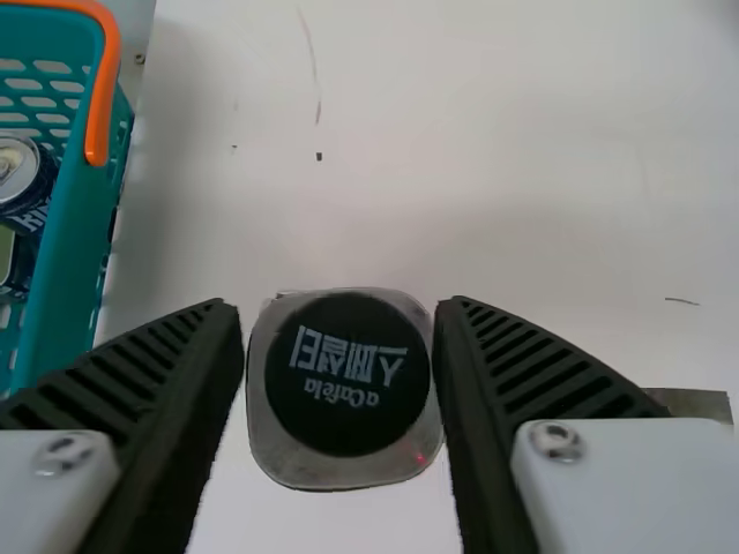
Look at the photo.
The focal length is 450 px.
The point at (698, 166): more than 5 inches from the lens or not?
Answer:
Yes
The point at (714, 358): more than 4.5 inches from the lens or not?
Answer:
Yes
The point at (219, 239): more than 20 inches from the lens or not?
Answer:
No
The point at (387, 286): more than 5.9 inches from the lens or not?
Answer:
Yes
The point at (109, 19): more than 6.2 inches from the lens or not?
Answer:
Yes
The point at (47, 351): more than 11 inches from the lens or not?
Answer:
No
